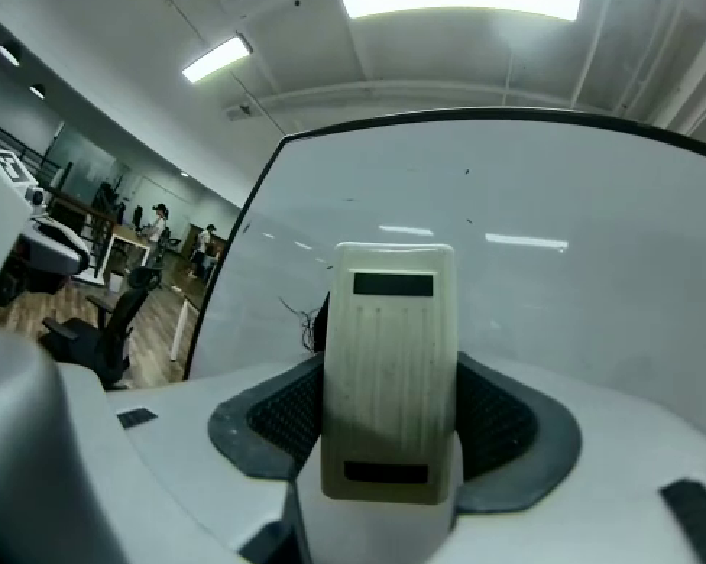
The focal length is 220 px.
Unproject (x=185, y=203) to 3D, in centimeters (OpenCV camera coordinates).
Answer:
(-404.1, -170.6, 444.4)

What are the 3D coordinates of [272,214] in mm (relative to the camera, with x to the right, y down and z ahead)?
(-136, -109, 349)

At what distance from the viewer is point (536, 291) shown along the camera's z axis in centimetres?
13.3

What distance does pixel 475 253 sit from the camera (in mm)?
166

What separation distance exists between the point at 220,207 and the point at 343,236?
602.0 centimetres

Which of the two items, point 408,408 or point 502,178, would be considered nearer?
point 408,408

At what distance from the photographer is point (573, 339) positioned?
11.1 cm

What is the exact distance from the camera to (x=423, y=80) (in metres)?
1.538

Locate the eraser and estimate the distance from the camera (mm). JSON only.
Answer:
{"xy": [386, 333], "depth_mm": 85}

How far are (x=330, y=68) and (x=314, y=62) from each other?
22.5 cm

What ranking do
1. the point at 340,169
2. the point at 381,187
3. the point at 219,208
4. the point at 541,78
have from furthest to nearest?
the point at 219,208 → the point at 541,78 → the point at 340,169 → the point at 381,187

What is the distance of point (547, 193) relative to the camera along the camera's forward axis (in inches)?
5.36

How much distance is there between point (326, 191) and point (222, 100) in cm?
472.0

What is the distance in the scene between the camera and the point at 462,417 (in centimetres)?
7.5

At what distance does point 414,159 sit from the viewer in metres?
0.222

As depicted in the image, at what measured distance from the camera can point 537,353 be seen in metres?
0.125

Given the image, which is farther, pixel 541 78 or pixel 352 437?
pixel 541 78

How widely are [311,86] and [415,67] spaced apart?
1.492 meters

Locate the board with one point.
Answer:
(599, 263)
